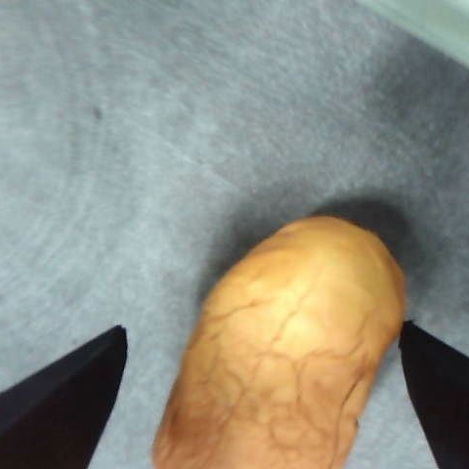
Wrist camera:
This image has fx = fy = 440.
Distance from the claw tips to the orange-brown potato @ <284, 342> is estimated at 2 cm.
